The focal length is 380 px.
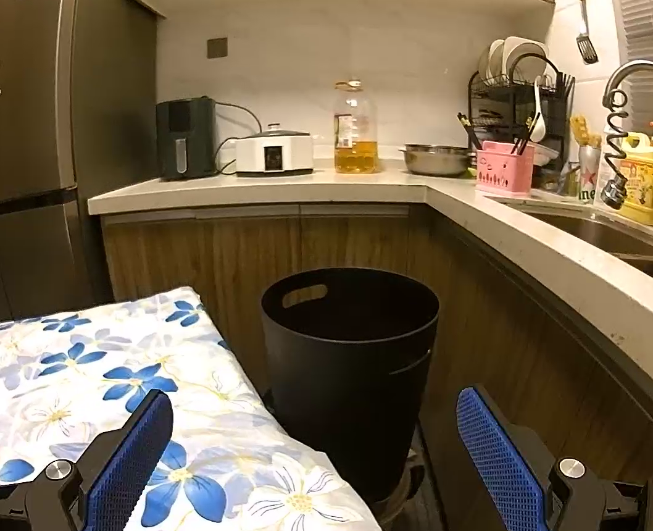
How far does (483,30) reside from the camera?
1.308 m

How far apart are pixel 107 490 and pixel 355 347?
0.311 m

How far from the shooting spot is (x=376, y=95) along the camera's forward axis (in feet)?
4.667

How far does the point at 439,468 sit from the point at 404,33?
1575mm

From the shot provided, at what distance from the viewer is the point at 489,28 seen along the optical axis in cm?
130.1

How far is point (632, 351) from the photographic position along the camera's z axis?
0.781ft

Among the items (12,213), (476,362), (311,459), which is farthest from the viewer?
(12,213)

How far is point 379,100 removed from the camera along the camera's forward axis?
1.429 meters

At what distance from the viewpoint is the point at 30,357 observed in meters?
0.413

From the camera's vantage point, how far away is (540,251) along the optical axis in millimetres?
411

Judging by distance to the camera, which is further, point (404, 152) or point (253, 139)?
point (404, 152)

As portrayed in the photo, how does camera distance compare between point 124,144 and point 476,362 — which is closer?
point 476,362

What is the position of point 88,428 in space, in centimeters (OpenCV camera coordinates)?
(-24.7, 16.6, 30.5)

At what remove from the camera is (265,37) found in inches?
52.70

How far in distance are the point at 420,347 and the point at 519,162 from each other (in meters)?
0.675

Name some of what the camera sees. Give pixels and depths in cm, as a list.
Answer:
- black bin [351, 355]: 36.7 cm
- wooden cabinets [258, 256]: 104.4 cm

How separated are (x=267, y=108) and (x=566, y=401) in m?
1.431

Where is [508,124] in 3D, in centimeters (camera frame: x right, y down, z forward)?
(71.5, -56.4, 128.6)
